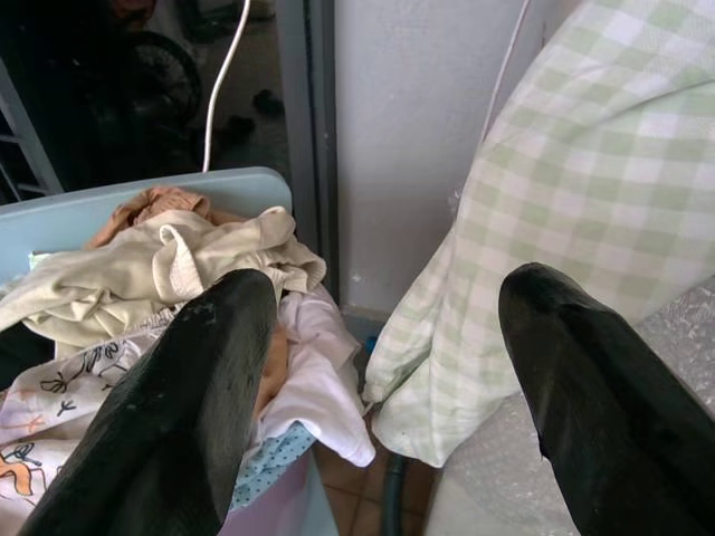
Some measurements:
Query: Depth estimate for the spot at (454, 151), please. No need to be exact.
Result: approximately 771 mm
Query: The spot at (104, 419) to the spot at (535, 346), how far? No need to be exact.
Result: approximately 72 mm
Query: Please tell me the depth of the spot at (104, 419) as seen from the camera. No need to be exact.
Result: approximately 58 mm
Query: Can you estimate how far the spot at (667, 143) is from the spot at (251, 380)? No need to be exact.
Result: approximately 204 mm
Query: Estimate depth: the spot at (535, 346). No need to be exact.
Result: approximately 84 mm
